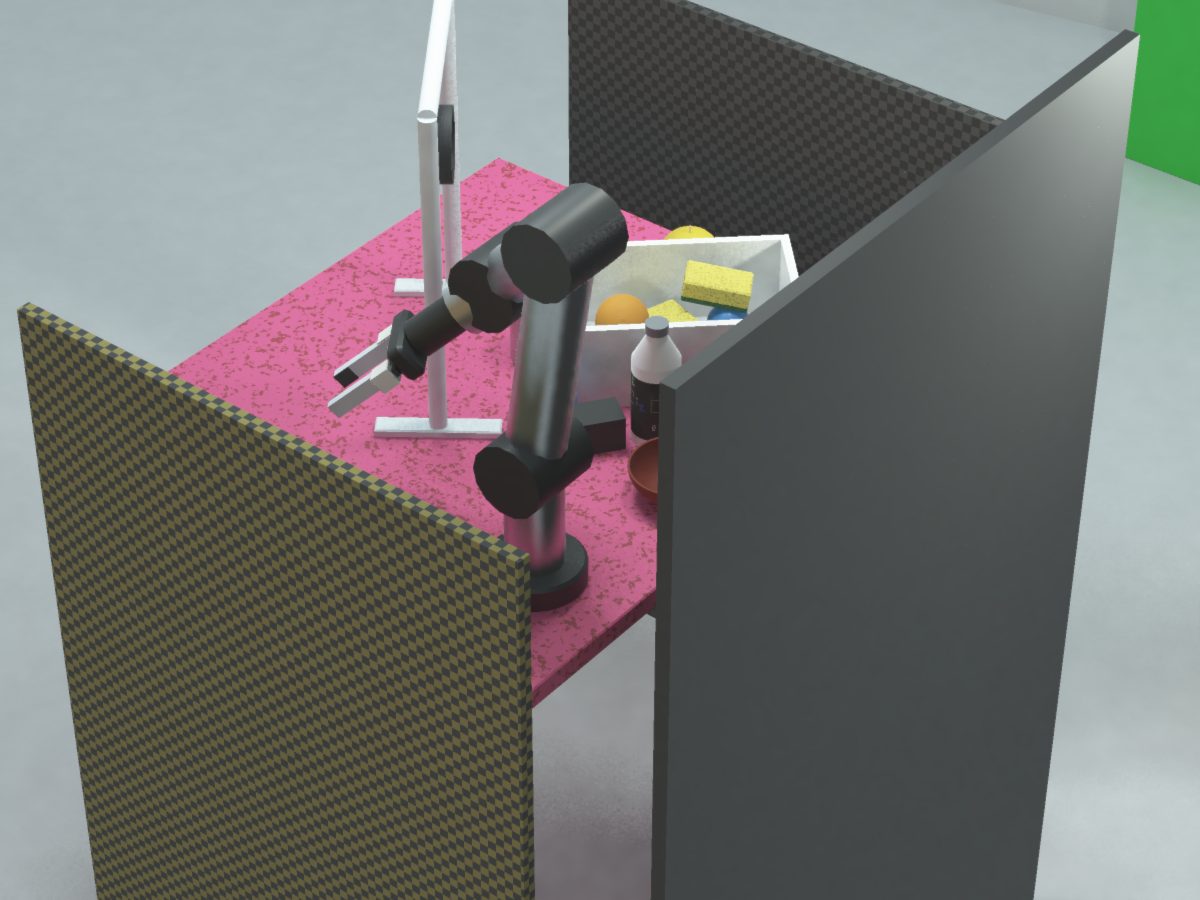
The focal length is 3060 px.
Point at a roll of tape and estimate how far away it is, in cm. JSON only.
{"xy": [446, 143], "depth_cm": 365.0}
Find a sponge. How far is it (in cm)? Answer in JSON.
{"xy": [717, 286], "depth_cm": 394.5}
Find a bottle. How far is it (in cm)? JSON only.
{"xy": [647, 375], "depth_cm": 377.3}
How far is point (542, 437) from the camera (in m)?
3.457
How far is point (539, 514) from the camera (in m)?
3.532
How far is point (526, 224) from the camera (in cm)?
326.1
